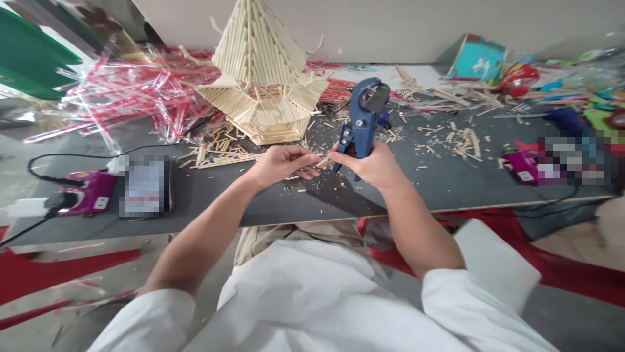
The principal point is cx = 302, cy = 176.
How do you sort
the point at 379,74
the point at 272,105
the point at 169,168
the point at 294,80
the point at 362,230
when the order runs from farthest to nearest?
the point at 362,230, the point at 379,74, the point at 169,168, the point at 272,105, the point at 294,80

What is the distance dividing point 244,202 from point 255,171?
0.074 meters

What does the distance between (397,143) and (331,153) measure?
0.242 meters

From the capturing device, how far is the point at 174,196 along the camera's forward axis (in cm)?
29.9

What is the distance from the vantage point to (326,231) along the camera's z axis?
0.368 m

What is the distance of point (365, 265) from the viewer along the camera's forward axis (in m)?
0.326

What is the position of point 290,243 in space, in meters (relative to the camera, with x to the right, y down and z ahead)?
(-0.025, 0.193, 0.332)

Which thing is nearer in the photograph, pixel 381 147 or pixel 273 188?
pixel 381 147

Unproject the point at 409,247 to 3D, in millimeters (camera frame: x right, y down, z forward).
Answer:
(189, 164, 269)

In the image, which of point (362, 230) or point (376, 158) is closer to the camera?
point (376, 158)

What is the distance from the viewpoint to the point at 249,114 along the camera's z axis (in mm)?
250

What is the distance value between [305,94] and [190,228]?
35.6cm

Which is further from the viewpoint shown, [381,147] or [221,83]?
[221,83]

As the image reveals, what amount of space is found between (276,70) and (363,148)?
0.603 ft

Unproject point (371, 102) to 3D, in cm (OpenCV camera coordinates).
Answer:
(8.2, -11.7, 18.3)

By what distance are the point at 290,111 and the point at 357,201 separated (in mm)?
267

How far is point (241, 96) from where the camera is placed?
0.265m

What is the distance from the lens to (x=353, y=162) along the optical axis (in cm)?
23.7

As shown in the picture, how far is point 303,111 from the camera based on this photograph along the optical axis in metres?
0.266

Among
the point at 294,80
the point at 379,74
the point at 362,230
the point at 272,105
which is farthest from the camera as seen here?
the point at 362,230

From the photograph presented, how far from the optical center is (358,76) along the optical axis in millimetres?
473

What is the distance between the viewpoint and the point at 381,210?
318mm

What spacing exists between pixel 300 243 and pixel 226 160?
11.42 inches
